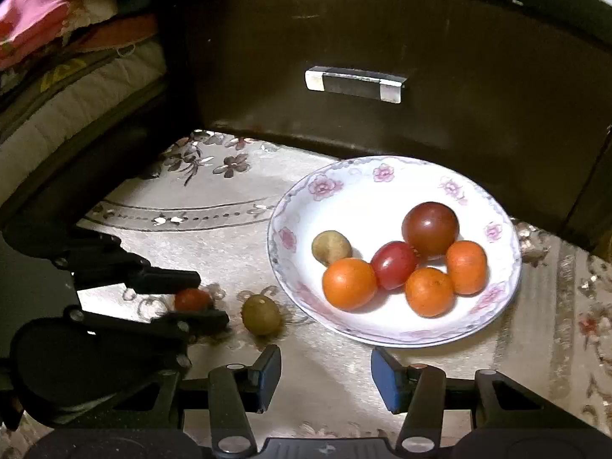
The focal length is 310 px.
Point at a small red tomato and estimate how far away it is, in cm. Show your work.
Position in the image: (395, 260)
Edge pixels: (384, 245), (404, 282)
Size in pixels = √((404 - 384)² + (282 - 245)²) = 42 px
Physical size ≈ 2.7 cm
Distance = focal length × physical size / size in pixels = 310 × 2.7 / 42 = 19.9 cm
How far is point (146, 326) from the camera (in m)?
0.130
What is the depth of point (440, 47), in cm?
18.2
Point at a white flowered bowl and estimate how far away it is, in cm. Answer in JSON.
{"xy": [363, 197], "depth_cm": 26.0}
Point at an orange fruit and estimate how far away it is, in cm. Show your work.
Position in the image: (348, 281)
Edge pixels: (324, 293), (375, 274)
Size in pixels = √((375 - 324)² + (293 - 274)²) = 54 px
Physical size ≈ 3.2 cm
Distance = focal length × physical size / size in pixels = 310 × 3.2 / 54 = 18.4 cm
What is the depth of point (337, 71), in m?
0.229
